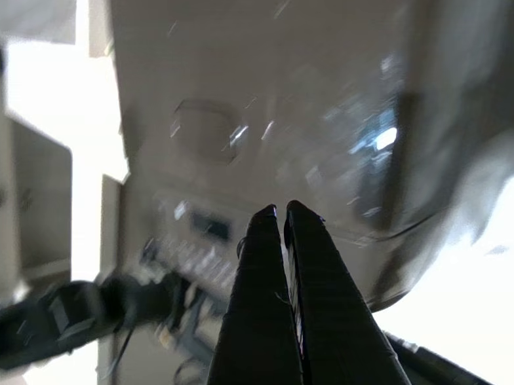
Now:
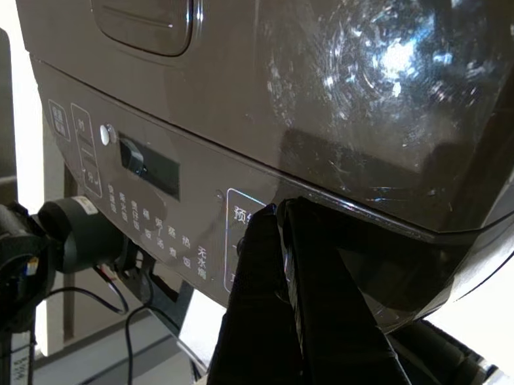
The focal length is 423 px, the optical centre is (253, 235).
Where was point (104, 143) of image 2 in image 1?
[178, 213]
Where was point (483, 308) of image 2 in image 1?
[466, 324]
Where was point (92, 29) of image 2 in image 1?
[174, 145]
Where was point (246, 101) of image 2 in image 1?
[271, 178]
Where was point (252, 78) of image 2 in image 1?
[274, 165]
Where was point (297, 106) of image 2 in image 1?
[298, 178]
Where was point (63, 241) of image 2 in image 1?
[126, 304]
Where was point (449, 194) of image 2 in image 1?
[376, 213]
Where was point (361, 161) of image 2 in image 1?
[334, 202]
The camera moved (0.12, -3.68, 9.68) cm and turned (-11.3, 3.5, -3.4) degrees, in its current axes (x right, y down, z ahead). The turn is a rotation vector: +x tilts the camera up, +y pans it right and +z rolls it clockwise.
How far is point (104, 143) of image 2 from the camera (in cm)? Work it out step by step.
In image 1: (178, 213)
Lens distortion: small
With the camera's turn undone = (178, 213) rotated by (11.3, -3.5, 3.4) degrees = (152, 121)
Shift in x = 152 - 104 = 48 px
Pixels from centre = 152 - 253 = -101 px
Depth = (focal length * move right - pixels from centre * move ahead) / shift = (423 * 0.12 - (-101) * 9.68) / 48 = (50.76 - (-977.68)) / 48 = 1028.44 / 48 = 21.4 cm
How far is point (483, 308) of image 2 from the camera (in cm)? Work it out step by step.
In image 1: (466, 324)
Lens distortion: small
With the camera's turn undone = (466, 324) rotated by (11.3, -3.5, 3.4) degrees = (427, 249)
Shift in y = 249 - 308 = -59 px
Pixels from centre = 249 - 235 = 14 px
Depth = (focal length * move down - pixels from centre * move ahead) / shift = (423 * (-3.68) - 14 * 9.68) / (-59) = (-1556.64 - 135.52) / (-59) = -1692.16 / (-59) = 28.7 cm
